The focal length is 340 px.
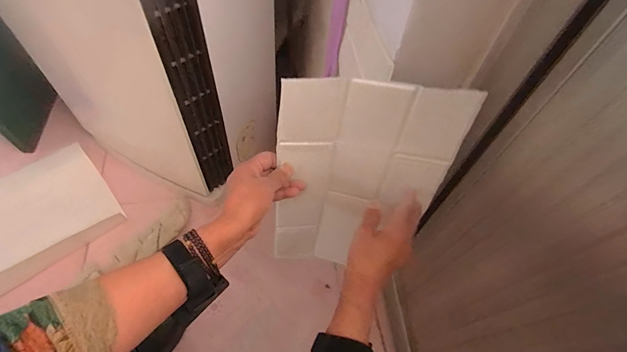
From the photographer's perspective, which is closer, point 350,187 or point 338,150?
point 338,150

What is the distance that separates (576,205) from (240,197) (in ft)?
1.12

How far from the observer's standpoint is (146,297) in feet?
1.08

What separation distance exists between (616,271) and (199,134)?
67.3cm

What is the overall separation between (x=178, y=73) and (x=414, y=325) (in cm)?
65.8

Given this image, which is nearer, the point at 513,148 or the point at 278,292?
the point at 513,148

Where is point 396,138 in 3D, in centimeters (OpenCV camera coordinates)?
(10.6, -4.7, 43.0)

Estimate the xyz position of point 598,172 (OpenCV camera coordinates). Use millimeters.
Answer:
(242, -3, 287)

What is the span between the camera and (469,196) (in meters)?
0.48

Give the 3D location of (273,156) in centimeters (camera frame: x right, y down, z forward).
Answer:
(-5.5, -2.6, 46.6)

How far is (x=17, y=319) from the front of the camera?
0.28m

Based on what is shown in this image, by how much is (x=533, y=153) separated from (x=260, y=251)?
0.62 metres

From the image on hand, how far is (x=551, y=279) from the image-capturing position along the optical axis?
343 mm

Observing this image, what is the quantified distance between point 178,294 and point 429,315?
46.8cm

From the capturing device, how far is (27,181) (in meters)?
0.92

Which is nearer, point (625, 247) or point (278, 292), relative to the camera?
point (625, 247)

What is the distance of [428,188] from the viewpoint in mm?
479

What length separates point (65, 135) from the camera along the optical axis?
100.0 centimetres

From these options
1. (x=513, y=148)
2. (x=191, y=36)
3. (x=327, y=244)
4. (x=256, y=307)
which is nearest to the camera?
(x=513, y=148)

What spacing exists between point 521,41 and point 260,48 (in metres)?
0.56

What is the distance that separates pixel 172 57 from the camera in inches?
21.48

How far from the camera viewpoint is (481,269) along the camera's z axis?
457 millimetres

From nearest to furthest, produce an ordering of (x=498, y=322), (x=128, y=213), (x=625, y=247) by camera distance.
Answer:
(x=625, y=247) < (x=498, y=322) < (x=128, y=213)
